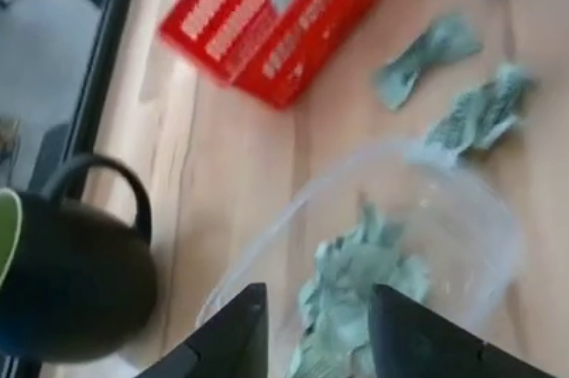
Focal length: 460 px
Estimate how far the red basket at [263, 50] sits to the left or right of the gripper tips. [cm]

1.9cm to the left

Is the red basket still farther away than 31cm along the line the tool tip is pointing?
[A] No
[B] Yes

A

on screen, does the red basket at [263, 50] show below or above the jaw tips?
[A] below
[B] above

B

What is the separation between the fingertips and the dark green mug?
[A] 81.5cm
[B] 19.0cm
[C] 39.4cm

B

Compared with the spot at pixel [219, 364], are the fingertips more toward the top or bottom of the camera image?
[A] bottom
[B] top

B

